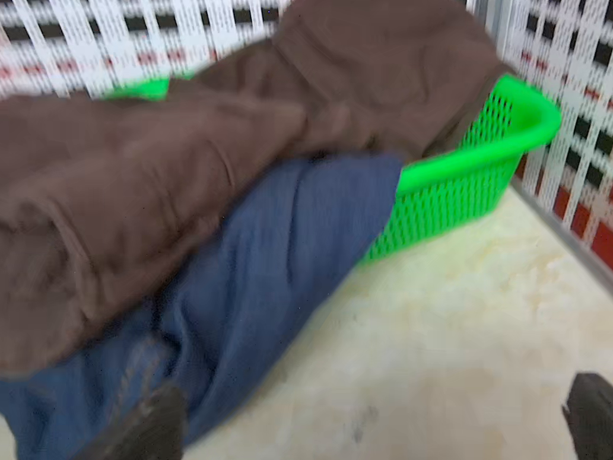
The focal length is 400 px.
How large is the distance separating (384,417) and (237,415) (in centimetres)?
8.9

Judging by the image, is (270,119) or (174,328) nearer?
(174,328)

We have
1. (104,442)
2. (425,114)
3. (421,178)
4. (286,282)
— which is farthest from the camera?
(425,114)

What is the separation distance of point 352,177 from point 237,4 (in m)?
0.30

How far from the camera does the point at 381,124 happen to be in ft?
1.19

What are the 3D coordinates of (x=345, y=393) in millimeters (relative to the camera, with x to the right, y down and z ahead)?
(27, 95, 262)

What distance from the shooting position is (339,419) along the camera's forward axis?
0.821 ft

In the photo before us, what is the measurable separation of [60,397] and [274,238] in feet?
0.34

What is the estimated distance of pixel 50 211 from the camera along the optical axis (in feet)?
0.53

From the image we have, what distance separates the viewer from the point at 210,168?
0.672ft

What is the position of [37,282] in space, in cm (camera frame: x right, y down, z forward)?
(-11.3, 1.9, 19.4)

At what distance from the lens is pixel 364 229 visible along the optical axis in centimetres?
23.7

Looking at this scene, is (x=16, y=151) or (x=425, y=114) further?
(x=425, y=114)

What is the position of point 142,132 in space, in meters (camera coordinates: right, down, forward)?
(-0.078, -0.045, 0.204)

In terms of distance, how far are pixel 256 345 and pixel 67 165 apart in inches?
4.42

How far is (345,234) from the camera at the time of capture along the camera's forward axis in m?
0.23

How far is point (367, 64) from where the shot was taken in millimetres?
394

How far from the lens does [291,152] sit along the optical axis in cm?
25.3

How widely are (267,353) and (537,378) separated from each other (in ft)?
0.57

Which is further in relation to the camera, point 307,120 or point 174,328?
point 307,120

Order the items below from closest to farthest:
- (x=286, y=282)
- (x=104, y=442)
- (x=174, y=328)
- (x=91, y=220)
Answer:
(x=104, y=442) < (x=91, y=220) < (x=174, y=328) < (x=286, y=282)

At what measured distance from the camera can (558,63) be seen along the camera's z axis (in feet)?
1.17

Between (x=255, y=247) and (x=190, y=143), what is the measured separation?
5.6 centimetres
